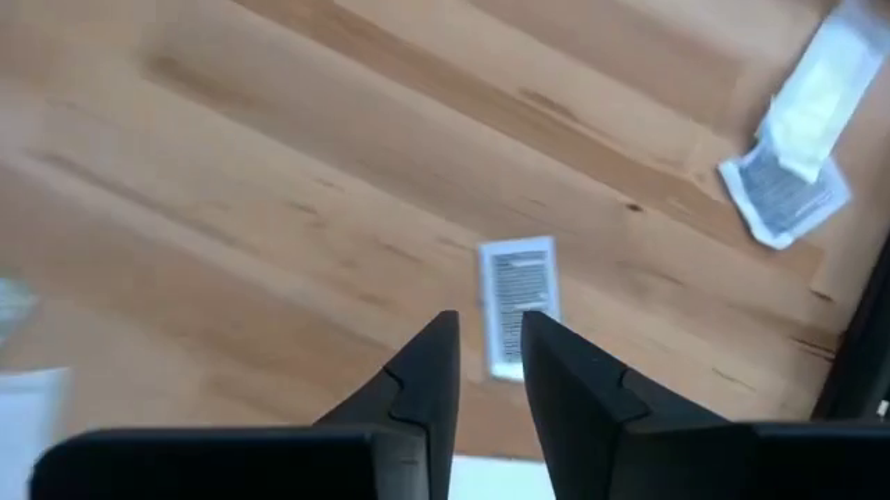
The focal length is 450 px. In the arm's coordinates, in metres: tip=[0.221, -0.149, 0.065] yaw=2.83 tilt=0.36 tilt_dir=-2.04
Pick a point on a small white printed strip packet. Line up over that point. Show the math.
Small white printed strip packet: pixel (519, 295)
Going straight down, the gripper lands at: (465, 291)
Offset right in the image ≈ 0.024 m
Offset up in the image ≈ -0.002 m
Image right, in the arm's axes = (cos(yaw), sin(yaw)) = (cos(2.83), sin(2.83)) = (-0.952, 0.307)
Image up, in the arm's axes = (-sin(yaw), cos(yaw)) = (-0.307, -0.952)
Move = offset right × image right + offset up × image up = 0.024 × (-0.952, 0.307) + (-0.002) × (-0.307, -0.952) = (-0.022, 0.009) m
New position = tip + move = (0.221, -0.149) + (-0.022, 0.009) = (0.199, -0.140) m
Distance to move = √((-0.022)² + 0.009²) = 0.024 m
Lined up before moving (within 0.02 m)? 0.024 ≥ 0.02, so no
